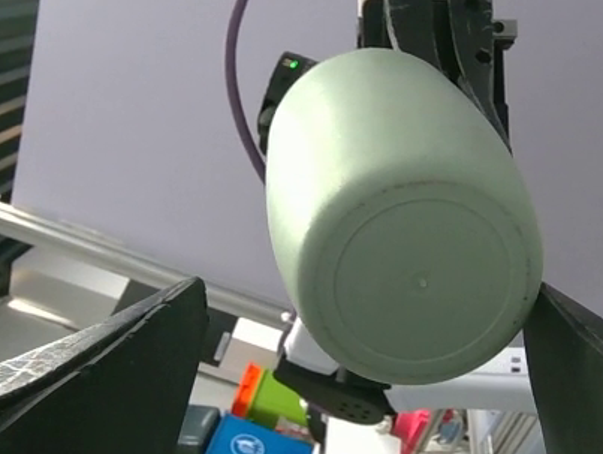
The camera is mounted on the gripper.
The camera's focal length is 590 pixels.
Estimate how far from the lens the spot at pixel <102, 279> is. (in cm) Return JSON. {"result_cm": 358}
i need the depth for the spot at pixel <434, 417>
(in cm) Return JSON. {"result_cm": 150}
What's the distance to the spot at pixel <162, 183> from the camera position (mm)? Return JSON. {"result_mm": 859}
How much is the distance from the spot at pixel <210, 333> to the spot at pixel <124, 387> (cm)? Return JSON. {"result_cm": 97}
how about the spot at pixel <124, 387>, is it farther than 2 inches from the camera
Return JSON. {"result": true}
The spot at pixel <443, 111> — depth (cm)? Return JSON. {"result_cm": 13}
